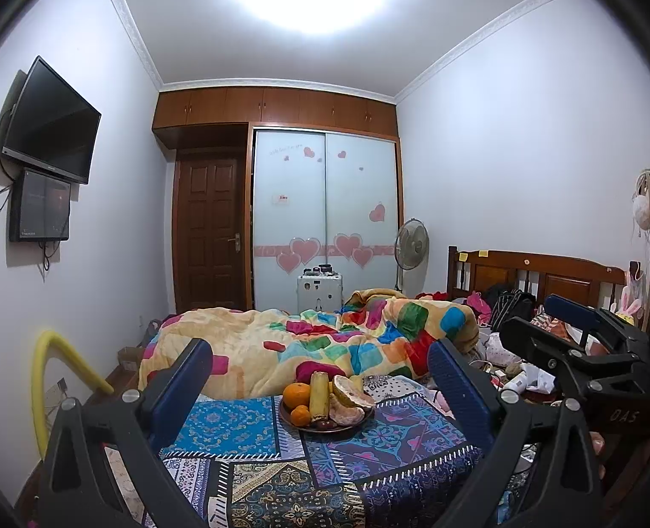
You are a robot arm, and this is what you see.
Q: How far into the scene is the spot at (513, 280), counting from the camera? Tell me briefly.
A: I'd estimate 1.27 metres.
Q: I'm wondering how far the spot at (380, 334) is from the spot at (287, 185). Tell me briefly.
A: Around 1.68 metres, point to point.
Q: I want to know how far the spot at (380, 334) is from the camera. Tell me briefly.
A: Its depth is about 1.10 metres.
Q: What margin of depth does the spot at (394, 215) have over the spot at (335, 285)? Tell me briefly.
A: The spot at (394, 215) is 0.51 metres farther back.
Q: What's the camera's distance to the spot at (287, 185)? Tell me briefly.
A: Roughly 2.30 metres from the viewpoint.
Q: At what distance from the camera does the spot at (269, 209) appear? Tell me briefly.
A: That's 2.28 metres.
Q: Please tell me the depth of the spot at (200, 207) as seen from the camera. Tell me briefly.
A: 2.64 metres.
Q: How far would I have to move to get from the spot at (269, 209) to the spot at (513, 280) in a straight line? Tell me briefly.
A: Around 2.01 metres, point to point.
